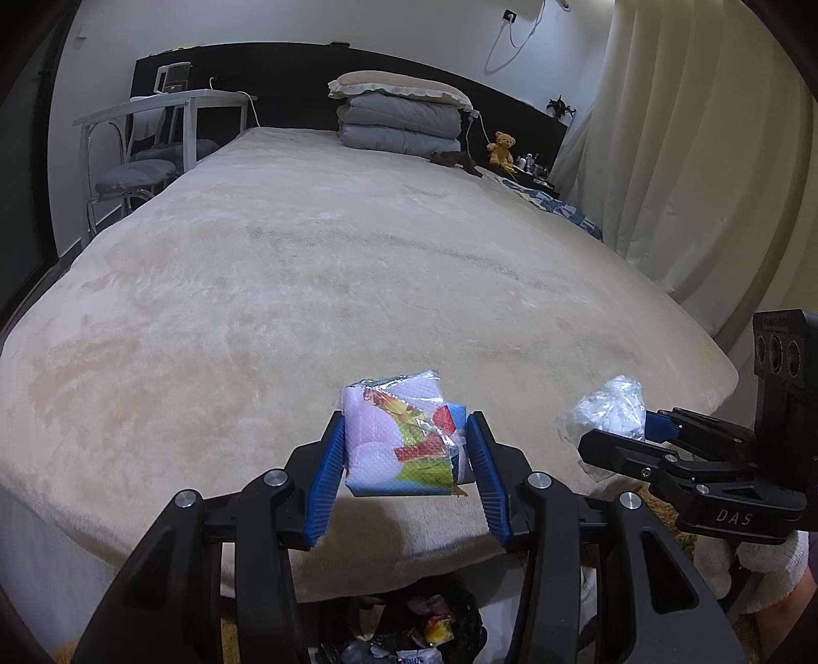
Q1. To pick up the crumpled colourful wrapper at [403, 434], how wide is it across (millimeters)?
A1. 43 mm

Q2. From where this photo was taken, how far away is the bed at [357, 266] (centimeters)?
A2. 34.6 cm

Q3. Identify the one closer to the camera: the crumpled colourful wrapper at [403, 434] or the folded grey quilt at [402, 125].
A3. The crumpled colourful wrapper

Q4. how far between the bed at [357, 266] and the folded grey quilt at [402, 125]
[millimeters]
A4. 1297 mm

